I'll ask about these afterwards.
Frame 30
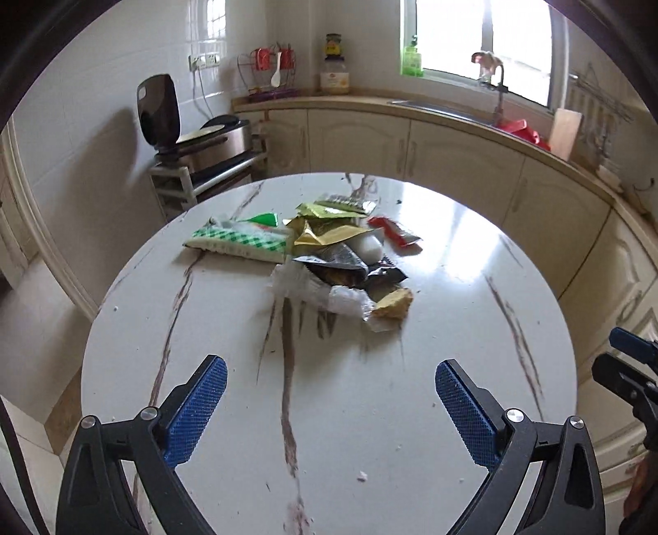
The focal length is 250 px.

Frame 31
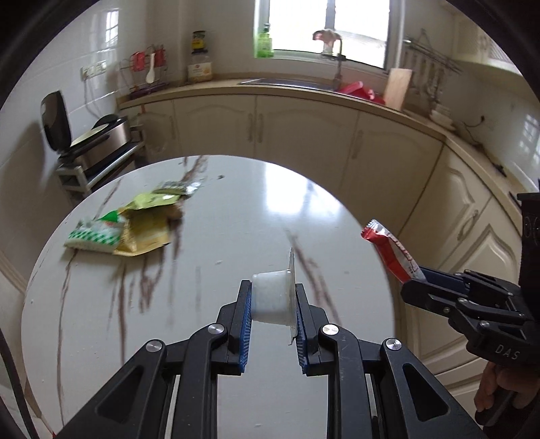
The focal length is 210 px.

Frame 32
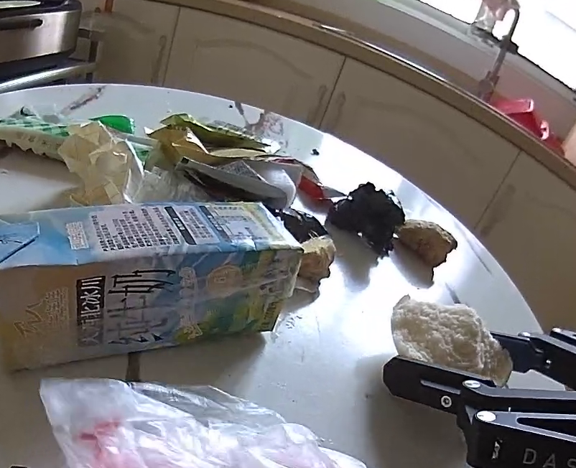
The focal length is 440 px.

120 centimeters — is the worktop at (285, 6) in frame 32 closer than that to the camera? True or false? False.
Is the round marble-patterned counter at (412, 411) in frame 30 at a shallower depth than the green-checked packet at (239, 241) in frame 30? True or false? True.
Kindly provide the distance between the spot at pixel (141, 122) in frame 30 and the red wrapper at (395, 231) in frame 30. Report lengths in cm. Approximately 97.3 centimeters.
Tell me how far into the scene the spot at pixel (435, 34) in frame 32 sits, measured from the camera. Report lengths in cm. Approximately 141.1 centimeters.
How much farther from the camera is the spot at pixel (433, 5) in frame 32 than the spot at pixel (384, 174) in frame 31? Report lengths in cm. 57.3 centimeters.
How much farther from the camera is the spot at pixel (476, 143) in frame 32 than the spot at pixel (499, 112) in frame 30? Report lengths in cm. 52.6 centimeters.
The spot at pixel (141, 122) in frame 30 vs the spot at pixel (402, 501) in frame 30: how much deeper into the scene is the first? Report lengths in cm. Approximately 48.8 centimeters.
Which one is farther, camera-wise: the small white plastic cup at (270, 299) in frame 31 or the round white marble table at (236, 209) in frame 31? The round white marble table.
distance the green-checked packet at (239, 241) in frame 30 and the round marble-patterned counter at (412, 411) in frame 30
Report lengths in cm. Approximately 25.5 centimeters.
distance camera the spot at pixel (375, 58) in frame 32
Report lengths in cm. Approximately 134.3 centimeters.
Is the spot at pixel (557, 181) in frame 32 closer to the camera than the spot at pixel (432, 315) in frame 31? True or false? False.
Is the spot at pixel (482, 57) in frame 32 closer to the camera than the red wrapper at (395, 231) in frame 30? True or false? False.
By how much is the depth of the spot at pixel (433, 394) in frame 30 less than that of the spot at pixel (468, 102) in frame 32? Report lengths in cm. 111.2 centimeters.
